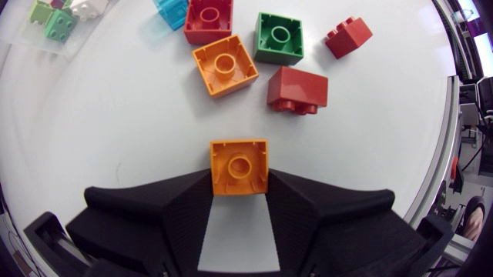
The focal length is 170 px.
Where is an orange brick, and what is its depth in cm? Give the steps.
Location: (239, 166)
Edges: (238, 140), (240, 194)
Size in the image = sqrt((240 - 238)**2 + (194 - 140)**2) = 54 px
Actual size ~ 3.2 cm
Depth = focal length * actual size / size in the image = 170 * 3.2 / 54 = 10.1 cm
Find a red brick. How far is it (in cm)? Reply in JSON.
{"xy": [297, 88], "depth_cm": 9.5}
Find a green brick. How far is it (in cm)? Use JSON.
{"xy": [278, 38], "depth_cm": 11.3}
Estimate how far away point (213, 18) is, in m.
0.11
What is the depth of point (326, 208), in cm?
3.8
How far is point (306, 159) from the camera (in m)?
0.13
